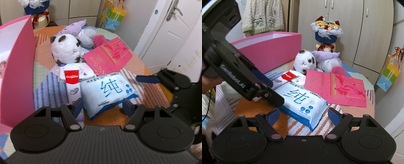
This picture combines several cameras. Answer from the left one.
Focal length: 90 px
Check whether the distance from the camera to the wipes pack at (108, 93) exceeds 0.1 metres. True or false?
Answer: True.
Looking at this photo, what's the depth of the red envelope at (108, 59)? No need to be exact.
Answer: 0.25 metres.
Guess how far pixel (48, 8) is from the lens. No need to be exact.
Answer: 0.59 metres.
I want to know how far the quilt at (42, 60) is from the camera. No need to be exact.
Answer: 0.23 metres.
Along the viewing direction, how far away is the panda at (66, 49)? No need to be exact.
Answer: 0.19 metres.
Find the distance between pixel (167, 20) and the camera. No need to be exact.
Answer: 0.48 metres.
